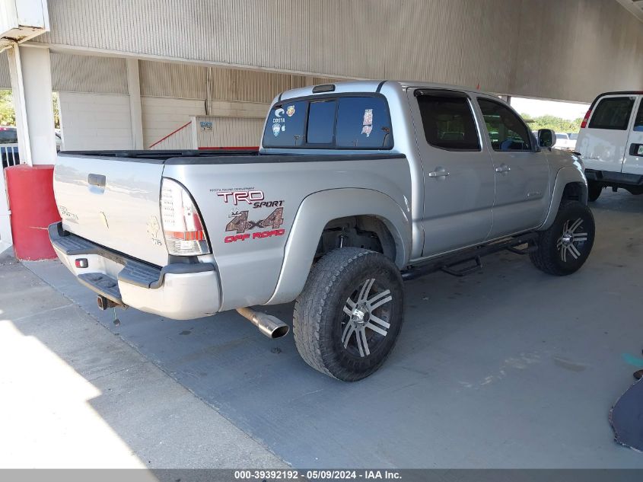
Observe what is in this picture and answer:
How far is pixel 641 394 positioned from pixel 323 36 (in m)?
8.23

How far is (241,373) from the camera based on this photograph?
3377 millimetres

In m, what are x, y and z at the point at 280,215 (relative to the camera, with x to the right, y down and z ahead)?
(-0.23, -0.14, 2.68)

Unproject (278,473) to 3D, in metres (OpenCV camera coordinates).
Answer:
(-0.21, 1.15, 2.41)

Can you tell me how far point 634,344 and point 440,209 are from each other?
74.4 inches

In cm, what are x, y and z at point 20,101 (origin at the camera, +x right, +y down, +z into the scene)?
(-354, -164, 573)

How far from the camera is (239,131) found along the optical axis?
1555 centimetres

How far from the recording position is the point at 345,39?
963 cm

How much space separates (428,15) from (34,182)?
957 cm

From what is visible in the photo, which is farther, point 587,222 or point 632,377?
point 587,222

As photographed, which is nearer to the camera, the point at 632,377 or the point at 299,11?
the point at 632,377

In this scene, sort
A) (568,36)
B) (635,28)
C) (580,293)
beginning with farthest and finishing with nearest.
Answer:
1. (635,28)
2. (568,36)
3. (580,293)

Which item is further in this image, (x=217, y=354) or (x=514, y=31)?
(x=514, y=31)

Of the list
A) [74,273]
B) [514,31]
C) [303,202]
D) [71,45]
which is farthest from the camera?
[514,31]

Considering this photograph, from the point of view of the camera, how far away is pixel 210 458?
2.51 metres

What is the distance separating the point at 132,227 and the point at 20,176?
3.99 metres

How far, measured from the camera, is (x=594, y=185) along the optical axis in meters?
11.0

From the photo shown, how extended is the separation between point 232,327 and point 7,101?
136 ft

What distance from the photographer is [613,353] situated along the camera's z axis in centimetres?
369

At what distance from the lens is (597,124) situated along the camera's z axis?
970cm

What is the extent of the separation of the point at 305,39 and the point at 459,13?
228 inches

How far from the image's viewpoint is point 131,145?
15.0 metres

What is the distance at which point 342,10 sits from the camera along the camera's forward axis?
31.2 ft
